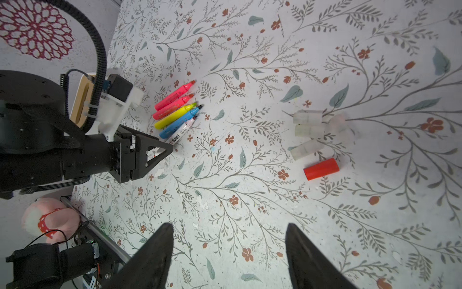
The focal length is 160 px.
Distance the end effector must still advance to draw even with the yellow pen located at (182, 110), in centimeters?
26.7 centimeters.
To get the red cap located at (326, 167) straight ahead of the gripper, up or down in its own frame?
Down.
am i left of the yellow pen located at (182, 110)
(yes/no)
No.
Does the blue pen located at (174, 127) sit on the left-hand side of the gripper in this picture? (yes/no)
Yes.
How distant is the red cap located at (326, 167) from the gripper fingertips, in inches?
6.3 inches.
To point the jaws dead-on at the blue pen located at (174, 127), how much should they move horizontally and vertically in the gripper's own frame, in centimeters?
Left 11.4 centimeters and down 4.3 centimeters.
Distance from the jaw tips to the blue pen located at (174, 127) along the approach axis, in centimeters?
25.8 centimeters.
